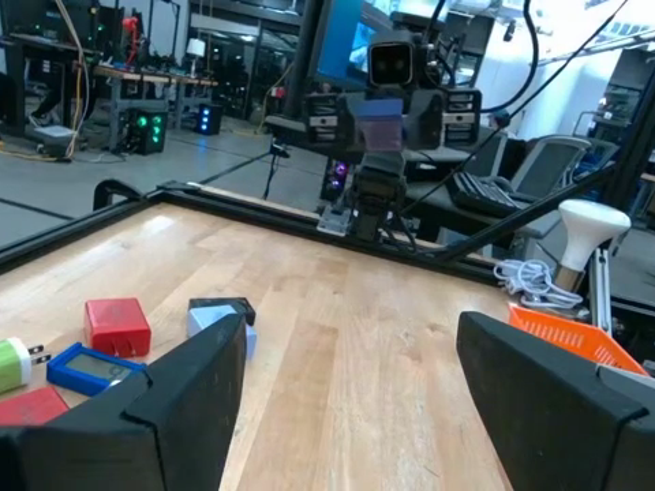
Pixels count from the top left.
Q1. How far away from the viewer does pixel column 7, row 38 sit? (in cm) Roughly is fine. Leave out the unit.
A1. 337

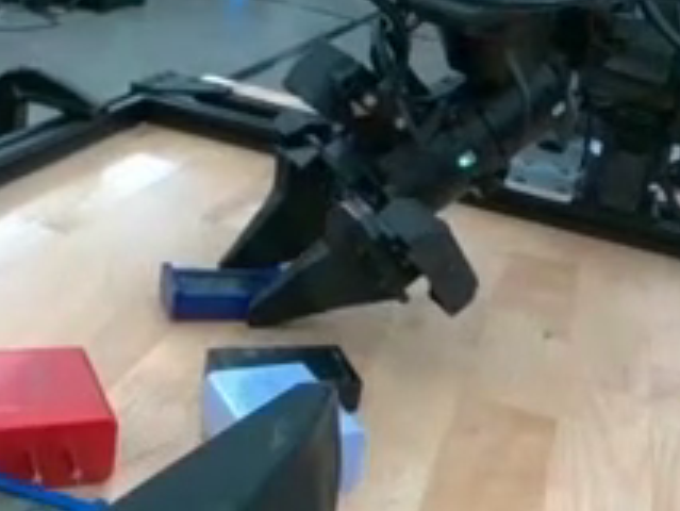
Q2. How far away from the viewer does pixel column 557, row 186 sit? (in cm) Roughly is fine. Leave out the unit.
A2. 77

